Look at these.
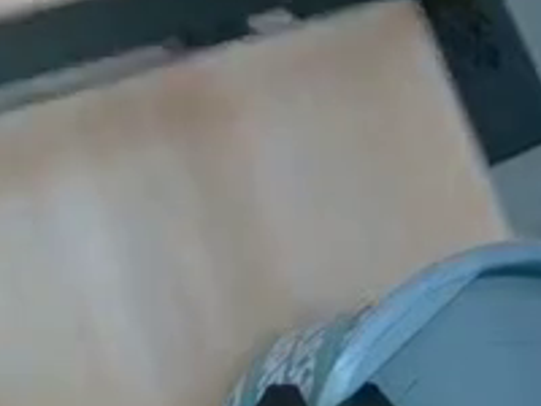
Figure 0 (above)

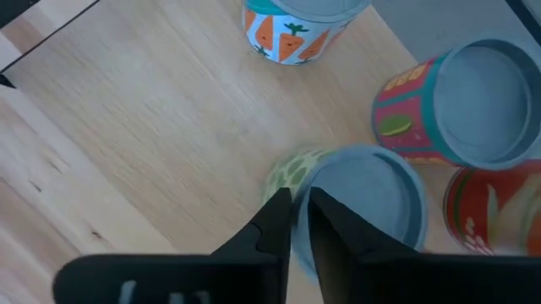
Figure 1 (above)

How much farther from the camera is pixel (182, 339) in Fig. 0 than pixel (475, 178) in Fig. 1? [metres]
0.124
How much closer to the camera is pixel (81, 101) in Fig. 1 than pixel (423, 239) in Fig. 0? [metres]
0.171
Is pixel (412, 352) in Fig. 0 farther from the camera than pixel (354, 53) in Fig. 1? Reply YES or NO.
NO
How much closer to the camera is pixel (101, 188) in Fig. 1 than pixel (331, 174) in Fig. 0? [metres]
0.153
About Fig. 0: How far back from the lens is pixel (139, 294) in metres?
0.300
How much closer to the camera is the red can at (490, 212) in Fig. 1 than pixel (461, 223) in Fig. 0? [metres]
0.184
